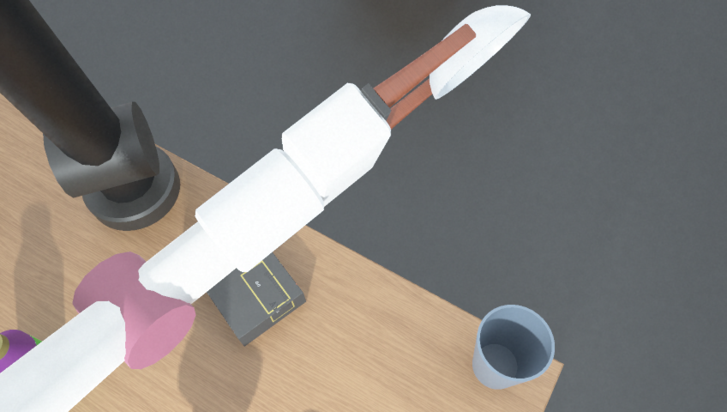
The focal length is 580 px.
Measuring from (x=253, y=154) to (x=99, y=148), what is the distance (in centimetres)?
121.2

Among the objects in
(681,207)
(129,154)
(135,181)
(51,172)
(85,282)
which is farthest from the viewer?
(681,207)

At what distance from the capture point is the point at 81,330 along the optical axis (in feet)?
1.149

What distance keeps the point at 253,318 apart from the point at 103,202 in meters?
0.267

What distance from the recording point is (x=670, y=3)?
213.4 centimetres

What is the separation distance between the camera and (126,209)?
2.526ft

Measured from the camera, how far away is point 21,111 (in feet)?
1.878

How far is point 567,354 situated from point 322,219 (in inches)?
30.74

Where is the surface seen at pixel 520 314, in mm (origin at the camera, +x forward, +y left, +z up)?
(631, -170, -117)

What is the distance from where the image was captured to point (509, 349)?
70.7 centimetres

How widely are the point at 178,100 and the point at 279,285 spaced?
56.15 inches

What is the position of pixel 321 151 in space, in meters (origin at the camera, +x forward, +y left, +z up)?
(0.362, 0.026, 0.034)

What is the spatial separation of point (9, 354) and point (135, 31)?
5.734 ft

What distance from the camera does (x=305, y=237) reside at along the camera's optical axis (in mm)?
785

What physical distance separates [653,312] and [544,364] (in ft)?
3.886

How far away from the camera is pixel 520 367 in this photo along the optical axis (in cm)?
68.5

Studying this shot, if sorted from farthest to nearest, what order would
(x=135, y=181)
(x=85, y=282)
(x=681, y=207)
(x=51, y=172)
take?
(x=681, y=207) > (x=51, y=172) > (x=135, y=181) > (x=85, y=282)

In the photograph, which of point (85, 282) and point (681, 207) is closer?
point (85, 282)

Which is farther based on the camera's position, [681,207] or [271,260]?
[681,207]

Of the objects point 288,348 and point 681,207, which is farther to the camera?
point 681,207

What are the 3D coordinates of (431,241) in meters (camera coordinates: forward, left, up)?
(1.715, -0.200, -0.104)

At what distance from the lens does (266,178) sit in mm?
391

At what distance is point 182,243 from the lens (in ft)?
1.278
